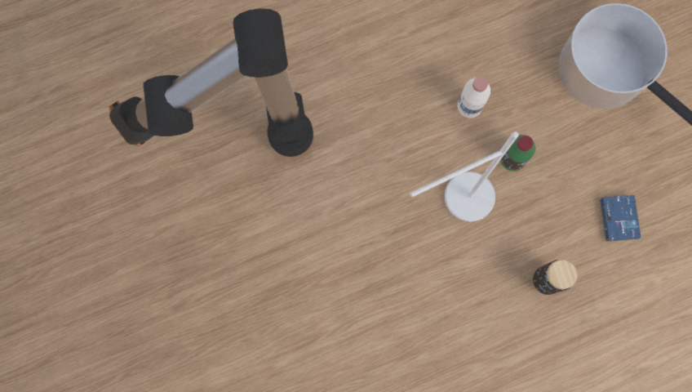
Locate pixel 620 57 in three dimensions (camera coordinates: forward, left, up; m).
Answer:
(1.741, -0.616, 0.310)

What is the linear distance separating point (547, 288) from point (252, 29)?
2.622 feet

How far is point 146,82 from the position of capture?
1290 millimetres

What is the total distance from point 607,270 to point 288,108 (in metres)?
0.762

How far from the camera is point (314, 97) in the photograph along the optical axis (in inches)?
68.05

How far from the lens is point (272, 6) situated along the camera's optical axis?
177.4 centimetres

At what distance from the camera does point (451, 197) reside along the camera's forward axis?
5.466ft

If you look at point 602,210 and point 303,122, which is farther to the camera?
point 602,210

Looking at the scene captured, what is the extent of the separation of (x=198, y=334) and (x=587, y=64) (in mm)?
1037

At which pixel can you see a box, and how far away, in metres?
[620,218], 1.647 metres

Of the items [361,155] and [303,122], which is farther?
[361,155]

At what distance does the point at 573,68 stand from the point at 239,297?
0.856 m

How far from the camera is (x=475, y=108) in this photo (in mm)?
1651

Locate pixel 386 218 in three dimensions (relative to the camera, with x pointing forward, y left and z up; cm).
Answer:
(167.1, -8.7, -4.8)

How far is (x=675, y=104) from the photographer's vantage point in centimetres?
159.0

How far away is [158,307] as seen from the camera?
1634mm

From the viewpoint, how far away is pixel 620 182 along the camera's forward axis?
1686 millimetres

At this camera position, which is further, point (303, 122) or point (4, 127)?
point (4, 127)

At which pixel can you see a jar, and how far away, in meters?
(555, 277), 1.517 meters
